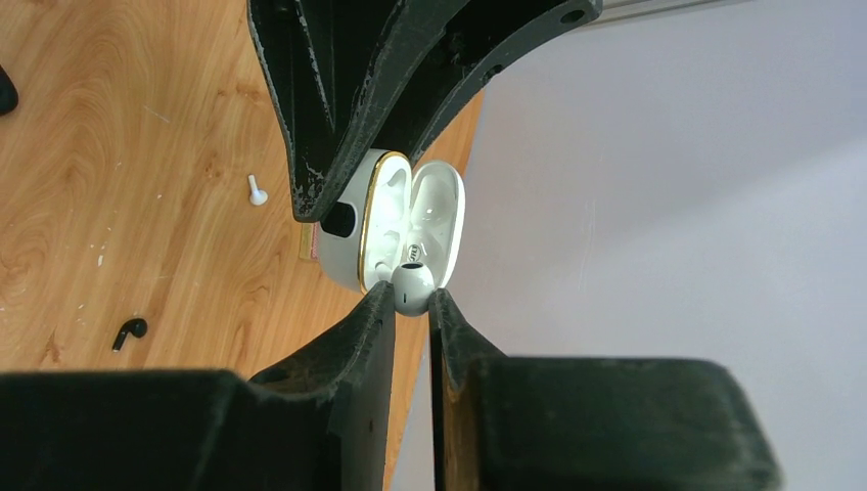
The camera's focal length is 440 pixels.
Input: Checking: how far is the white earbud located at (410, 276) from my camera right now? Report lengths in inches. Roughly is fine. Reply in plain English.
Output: The range from the camera to the white earbud located at (410, 276) is 6 in.
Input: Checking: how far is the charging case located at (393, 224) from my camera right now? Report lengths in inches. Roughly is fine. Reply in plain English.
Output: The range from the camera to the charging case located at (393, 224) is 6 in.
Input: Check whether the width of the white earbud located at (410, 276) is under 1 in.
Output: yes
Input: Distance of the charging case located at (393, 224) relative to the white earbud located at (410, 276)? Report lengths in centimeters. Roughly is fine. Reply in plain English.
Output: The segment joining the white earbud located at (410, 276) and the charging case located at (393, 224) has a length of 3 cm.
